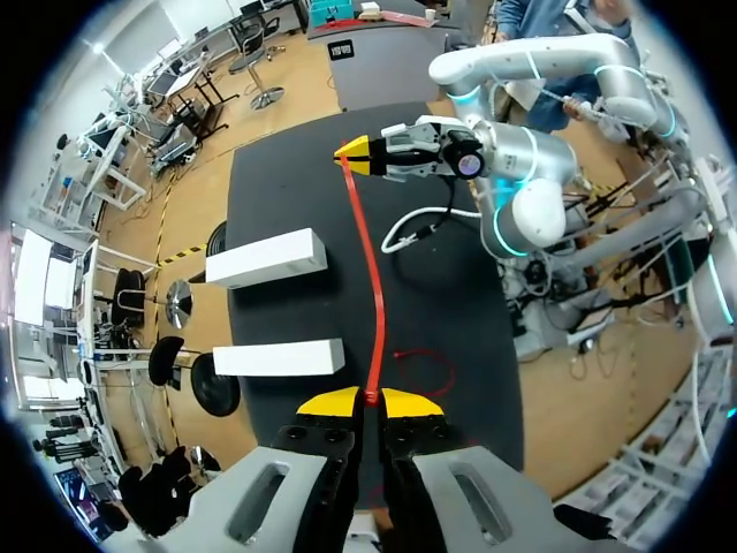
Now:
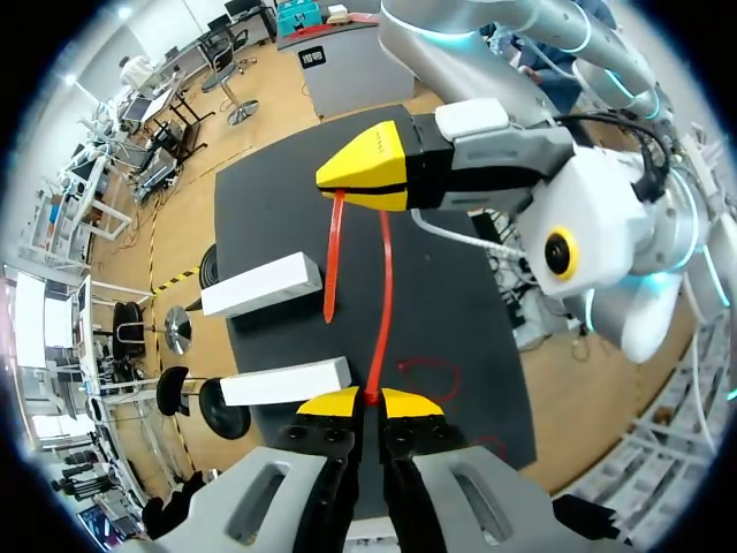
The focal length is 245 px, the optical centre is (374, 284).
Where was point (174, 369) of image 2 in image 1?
[170, 338]
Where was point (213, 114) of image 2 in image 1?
[237, 97]
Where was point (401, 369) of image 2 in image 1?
[396, 357]
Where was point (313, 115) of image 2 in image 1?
[337, 108]
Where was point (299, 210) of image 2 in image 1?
[313, 191]
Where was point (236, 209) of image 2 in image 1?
[251, 185]
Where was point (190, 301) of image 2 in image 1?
[194, 273]
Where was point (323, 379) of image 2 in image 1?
[316, 357]
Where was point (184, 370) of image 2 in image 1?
[180, 341]
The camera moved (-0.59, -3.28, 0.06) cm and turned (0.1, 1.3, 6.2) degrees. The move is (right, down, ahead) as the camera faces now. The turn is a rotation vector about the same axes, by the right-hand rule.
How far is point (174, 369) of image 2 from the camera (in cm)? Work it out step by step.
Same point in image 1: (170, 338)
Lens distortion: too large to triangulate
Depth ≈ 71.9 cm
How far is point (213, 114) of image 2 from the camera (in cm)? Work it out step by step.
Same point in image 1: (237, 97)
Lens distortion: too large to triangulate
Depth ≈ 181.9 cm
